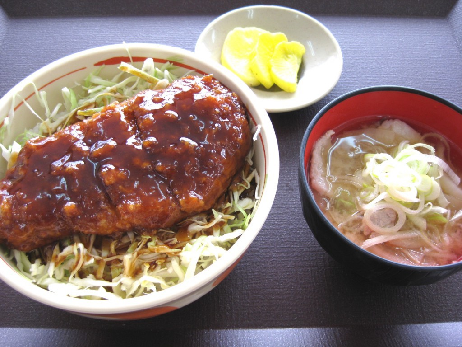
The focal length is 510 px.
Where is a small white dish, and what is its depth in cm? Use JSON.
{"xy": [295, 30], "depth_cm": 37.4}
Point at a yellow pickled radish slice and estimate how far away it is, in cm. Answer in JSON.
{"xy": [241, 53], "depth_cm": 36.0}
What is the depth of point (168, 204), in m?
0.247
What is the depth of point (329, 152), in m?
0.279
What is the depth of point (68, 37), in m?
0.372
